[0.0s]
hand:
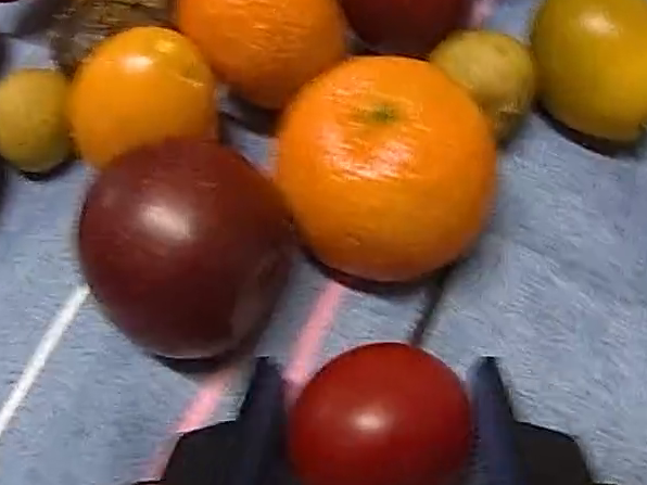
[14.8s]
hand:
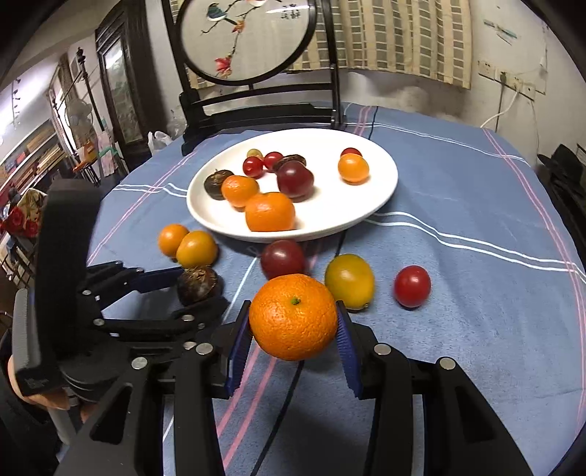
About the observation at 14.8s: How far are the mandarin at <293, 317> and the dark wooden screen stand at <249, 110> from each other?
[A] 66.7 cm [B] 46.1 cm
B
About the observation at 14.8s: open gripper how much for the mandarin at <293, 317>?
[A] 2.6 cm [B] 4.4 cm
B
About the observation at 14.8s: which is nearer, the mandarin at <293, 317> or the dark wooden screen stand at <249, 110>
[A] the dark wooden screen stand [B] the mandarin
B
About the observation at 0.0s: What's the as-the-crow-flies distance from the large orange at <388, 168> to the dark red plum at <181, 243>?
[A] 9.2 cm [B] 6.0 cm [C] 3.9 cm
C
